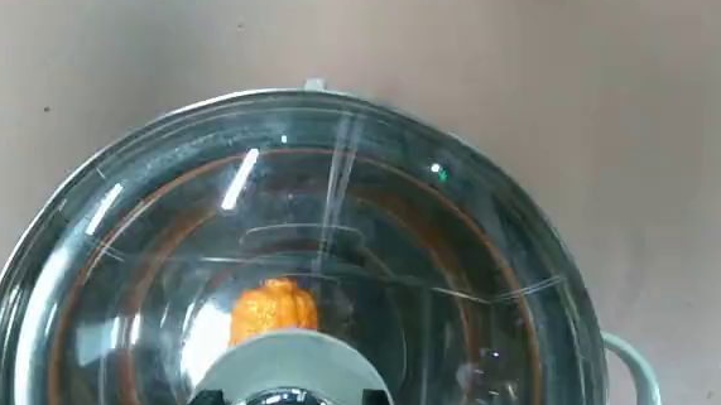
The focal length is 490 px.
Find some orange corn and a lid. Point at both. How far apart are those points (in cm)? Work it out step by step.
Orange corn: pixel (273, 308), depth ≈ 23.5 cm
Lid: pixel (418, 261), depth ≈ 23.0 cm
Gap in the image plane ≈ 7.2 cm
Depth gap = 23.5 - 23.0 = 0.5 cm
Total distance = sqrt(gap in the image plane^2 + depth gap^2) = sqrt(7.2^2 + 0.5^2) = 7.2 cm
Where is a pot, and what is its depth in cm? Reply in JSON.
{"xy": [647, 403], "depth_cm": 20.0}
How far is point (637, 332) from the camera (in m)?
0.32
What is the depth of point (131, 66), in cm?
32.3
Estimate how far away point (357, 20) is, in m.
0.33
